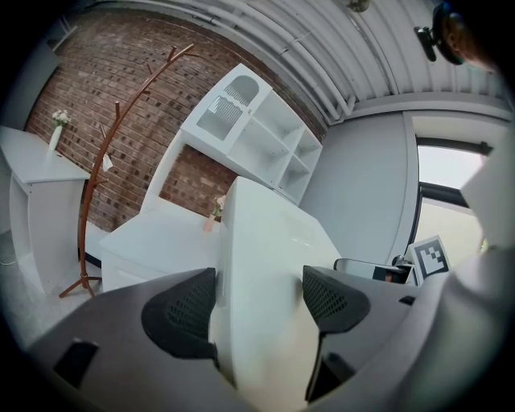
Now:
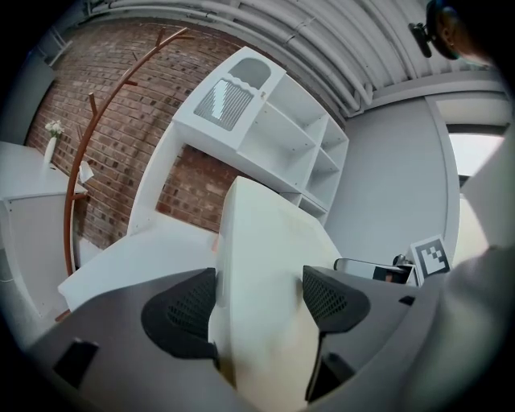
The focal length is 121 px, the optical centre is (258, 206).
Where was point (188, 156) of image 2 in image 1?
[187, 154]
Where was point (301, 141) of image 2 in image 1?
[279, 147]
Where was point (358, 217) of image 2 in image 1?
[325, 212]
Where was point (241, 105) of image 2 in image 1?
[232, 119]
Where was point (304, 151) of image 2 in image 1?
[281, 156]
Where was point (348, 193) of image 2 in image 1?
[319, 192]
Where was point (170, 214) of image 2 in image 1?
[169, 200]
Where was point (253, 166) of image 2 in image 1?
[238, 166]
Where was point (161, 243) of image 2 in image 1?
[165, 221]
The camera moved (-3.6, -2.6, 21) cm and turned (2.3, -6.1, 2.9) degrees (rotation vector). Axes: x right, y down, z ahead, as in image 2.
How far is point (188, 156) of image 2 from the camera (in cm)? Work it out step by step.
In image 1: (187, 154)
Lens distortion: too large to triangulate
Depth ~ 66.5 cm
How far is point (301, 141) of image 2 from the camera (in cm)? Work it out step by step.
In image 1: (279, 147)
Lens distortion: too large to triangulate
Depth ~ 68.1 cm
